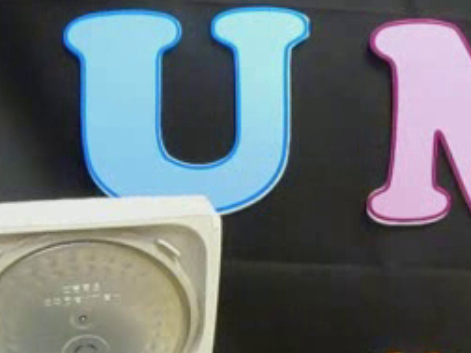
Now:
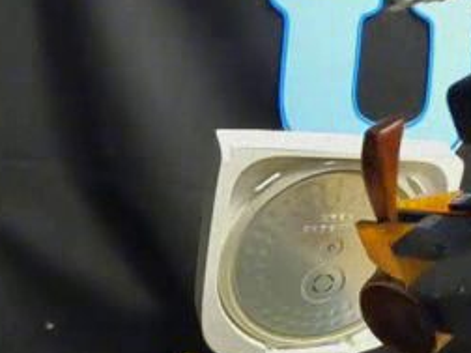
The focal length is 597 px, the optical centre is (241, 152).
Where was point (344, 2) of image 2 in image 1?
[141, 37]
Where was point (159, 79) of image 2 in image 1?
out of view
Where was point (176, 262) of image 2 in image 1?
hidden
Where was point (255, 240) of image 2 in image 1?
out of view
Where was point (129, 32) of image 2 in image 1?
out of view
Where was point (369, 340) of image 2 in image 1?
out of view
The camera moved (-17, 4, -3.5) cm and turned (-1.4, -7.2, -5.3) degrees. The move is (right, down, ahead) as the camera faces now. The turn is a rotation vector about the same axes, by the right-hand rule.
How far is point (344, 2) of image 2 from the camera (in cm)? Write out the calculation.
In image 1: (141, 37)
Lens distortion: too large to triangulate
Estimated depth ≈ 83.4 cm
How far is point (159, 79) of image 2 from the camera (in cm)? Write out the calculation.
In image 1: out of view, so can't triangulate
Estimated depth ≈ 87.0 cm
